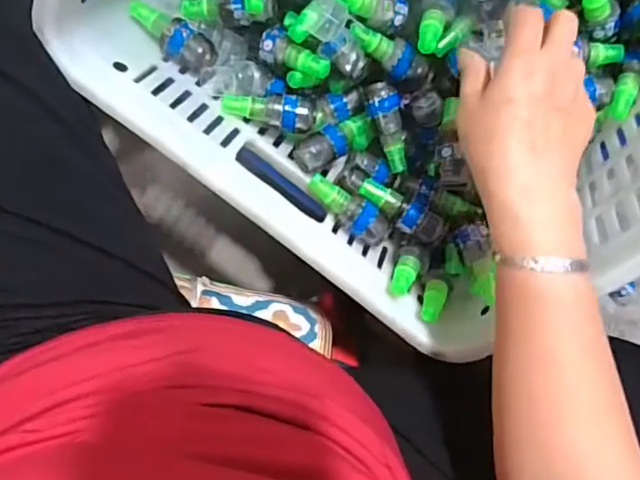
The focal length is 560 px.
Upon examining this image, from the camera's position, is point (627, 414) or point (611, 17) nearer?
point (627, 414)

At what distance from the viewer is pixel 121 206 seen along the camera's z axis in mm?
439

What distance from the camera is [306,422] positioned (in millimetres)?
306

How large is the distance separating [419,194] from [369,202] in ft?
0.15

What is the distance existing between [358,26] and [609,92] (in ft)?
0.66

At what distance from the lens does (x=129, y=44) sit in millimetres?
445

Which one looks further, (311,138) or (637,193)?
(311,138)

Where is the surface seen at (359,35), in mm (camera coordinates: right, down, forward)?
(32, -164, 445)

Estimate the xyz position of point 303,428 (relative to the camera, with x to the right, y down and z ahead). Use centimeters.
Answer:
(-0.9, 10.1, 30.0)

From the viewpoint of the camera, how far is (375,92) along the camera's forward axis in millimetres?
467

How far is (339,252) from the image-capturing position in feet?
1.49

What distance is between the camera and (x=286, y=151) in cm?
48.0

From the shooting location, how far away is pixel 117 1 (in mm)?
441

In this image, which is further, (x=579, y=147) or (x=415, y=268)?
(x=415, y=268)

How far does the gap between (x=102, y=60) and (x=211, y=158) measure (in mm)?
109

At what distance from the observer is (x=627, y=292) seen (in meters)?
0.82

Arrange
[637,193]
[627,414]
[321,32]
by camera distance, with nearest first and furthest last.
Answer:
1. [627,414]
2. [637,193]
3. [321,32]

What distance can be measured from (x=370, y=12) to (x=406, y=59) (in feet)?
0.15

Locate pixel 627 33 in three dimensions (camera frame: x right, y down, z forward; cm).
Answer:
(24.5, -16.5, 44.3)

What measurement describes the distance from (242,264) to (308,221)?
0.34 metres

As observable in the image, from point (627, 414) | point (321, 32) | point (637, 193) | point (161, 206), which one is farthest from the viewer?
point (161, 206)

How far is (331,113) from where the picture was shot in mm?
485

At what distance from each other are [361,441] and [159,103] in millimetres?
287
